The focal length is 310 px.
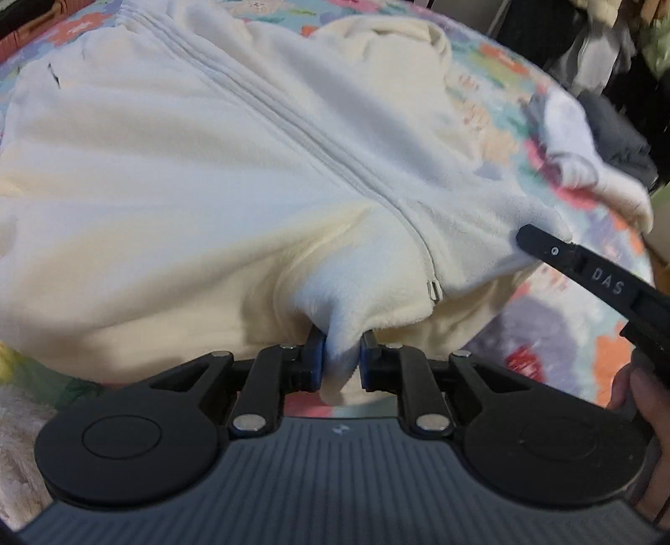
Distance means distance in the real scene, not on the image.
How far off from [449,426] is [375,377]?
4.9 centimetres

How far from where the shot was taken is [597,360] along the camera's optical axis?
0.835 ft

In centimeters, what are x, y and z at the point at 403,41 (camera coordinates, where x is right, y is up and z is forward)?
(9.9, 33.2, 38.7)

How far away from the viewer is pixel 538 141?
43.8 centimetres

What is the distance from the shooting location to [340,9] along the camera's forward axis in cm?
52.2

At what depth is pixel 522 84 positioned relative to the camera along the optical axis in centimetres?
58.2

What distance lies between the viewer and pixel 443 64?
41.5cm

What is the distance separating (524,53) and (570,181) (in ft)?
3.37

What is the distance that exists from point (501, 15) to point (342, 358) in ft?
4.97

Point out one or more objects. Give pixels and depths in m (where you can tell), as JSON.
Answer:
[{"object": "floral blanket", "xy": [544, 336], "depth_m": 0.253}, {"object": "white fleece zip jacket", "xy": [210, 168]}]

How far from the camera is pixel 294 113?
0.23m

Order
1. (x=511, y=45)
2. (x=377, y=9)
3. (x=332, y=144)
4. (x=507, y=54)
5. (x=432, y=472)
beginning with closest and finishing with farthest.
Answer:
(x=432, y=472) < (x=332, y=144) < (x=377, y=9) < (x=507, y=54) < (x=511, y=45)

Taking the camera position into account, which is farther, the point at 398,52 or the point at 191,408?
the point at 398,52

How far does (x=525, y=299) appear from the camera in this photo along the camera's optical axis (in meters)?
0.27

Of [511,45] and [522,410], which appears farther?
[511,45]

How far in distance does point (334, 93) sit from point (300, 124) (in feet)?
0.17

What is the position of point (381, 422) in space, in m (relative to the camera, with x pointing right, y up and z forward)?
(0.009, -0.036, 0.061)

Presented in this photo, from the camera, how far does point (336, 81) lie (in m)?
0.24
